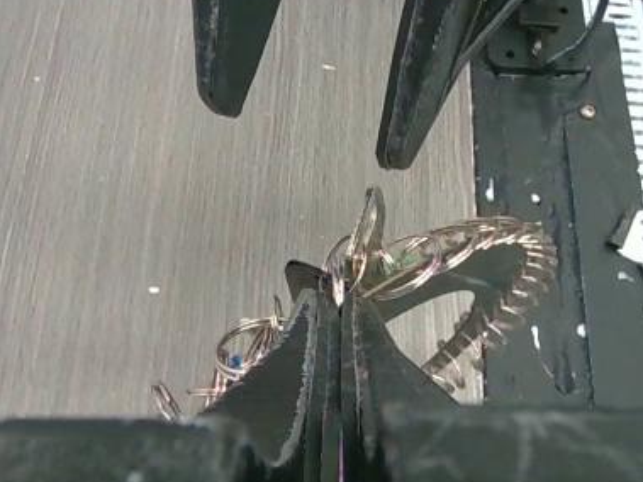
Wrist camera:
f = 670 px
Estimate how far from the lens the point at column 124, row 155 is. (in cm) 42.5 centimeters
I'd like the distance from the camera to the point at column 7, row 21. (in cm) 46.5 centimeters
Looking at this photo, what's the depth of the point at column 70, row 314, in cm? 38.7 centimeters
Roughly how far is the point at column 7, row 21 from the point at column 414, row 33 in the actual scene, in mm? 432 millimeters
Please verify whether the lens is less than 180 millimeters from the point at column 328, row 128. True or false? false
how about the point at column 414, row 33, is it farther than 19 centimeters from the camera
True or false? false
